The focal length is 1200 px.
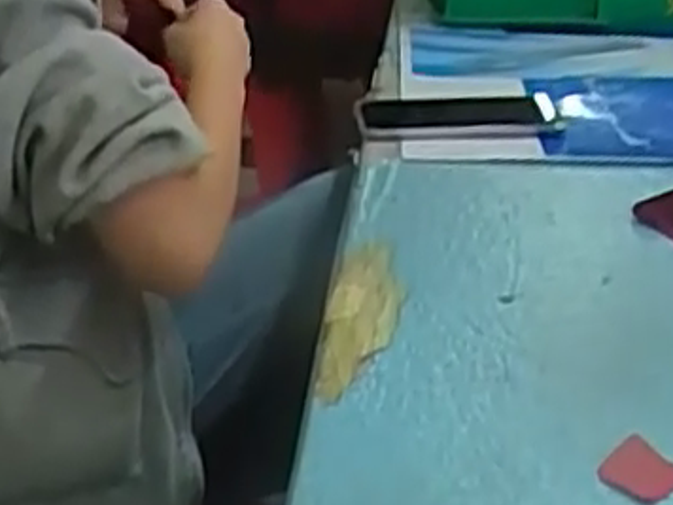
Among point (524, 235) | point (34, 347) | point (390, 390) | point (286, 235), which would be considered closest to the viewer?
point (390, 390)

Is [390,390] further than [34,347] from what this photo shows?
No

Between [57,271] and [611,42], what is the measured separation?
59.0 centimetres

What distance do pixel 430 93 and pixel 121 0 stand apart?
0.859 ft

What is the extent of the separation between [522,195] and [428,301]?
19.4 cm

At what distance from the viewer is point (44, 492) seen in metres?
0.848

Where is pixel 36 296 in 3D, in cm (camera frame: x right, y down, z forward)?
(-19.4, 2.9, 79.6)

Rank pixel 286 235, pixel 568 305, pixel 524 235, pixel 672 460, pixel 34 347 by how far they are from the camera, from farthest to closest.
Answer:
pixel 286 235 → pixel 34 347 → pixel 524 235 → pixel 568 305 → pixel 672 460

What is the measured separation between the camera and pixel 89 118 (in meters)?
0.693

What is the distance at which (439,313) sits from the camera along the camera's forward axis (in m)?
0.644

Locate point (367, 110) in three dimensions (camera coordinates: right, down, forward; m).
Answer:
(0.024, -0.109, 0.931)

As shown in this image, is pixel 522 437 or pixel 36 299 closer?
pixel 522 437

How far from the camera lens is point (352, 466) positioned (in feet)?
1.726

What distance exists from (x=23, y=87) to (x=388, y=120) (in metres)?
0.326

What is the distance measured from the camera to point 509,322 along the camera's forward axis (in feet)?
2.110

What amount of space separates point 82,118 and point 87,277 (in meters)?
0.125

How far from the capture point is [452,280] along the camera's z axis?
2.245 ft

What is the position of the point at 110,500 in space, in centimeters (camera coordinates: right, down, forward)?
(-16.3, 17.9, 87.5)

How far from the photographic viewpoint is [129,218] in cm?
72.8

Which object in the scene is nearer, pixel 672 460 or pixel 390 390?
pixel 672 460

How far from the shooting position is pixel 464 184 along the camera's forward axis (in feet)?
2.789

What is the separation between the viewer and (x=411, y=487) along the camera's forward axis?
1.659 ft

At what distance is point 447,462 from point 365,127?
44.8 cm
